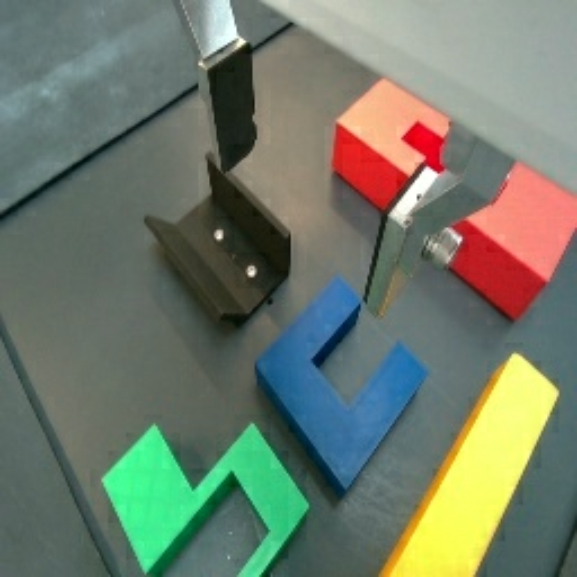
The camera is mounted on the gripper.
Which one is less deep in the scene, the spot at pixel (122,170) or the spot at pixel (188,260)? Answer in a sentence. The closer one is the spot at pixel (188,260).
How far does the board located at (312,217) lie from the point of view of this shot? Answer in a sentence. The camera is 39 cm from the board located at (312,217).
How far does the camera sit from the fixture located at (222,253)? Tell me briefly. Approximately 36 cm.
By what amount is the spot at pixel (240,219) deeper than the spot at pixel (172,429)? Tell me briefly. Roughly 8 cm.
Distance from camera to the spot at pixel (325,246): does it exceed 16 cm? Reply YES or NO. YES
